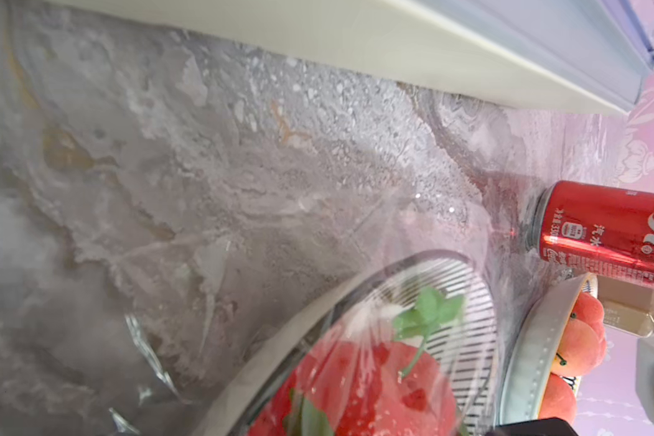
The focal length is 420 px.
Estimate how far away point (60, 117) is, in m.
0.085
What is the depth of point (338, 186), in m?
0.154
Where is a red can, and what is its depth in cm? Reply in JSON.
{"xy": [652, 240], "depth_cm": 29.1}
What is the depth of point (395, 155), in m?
0.177
